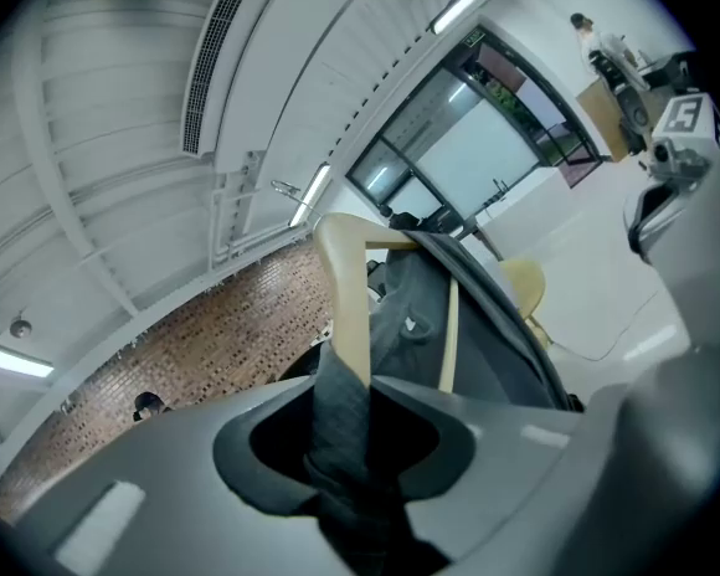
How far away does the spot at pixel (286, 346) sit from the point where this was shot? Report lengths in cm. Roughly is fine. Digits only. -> 251
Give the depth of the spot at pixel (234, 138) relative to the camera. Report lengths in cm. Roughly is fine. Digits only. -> 97
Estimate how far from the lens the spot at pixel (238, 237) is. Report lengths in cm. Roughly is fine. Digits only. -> 239
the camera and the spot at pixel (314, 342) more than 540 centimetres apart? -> No
